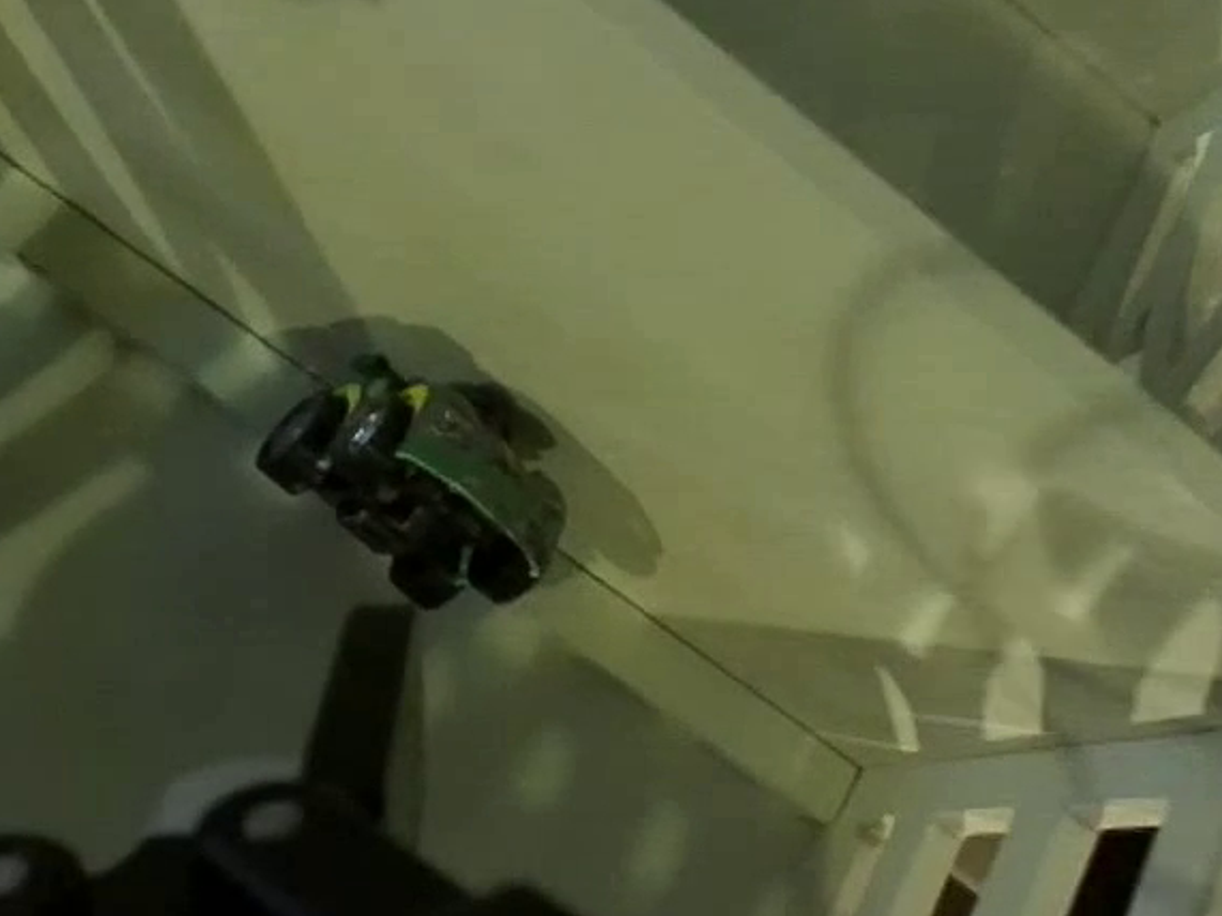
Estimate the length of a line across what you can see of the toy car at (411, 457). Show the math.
Actual size ≈ 7.7 cm
Edge pixels: (327, 386), (547, 573)
Size in the image = √((547 − 327)² + (573 − 386)²) = 289 px
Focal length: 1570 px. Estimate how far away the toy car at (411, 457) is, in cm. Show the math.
Distance = focal length × actual size ÷ size in the image = 1570 × 7.7 ÷ 289 = 41.8 cm
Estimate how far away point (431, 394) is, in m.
0.397
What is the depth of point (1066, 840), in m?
0.411
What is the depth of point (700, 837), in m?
0.505
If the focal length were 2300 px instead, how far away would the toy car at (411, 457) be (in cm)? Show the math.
Distance = focal length × actual size ÷ size in the image = 2300 × 7.7 ÷ 289 = 61.3 cm
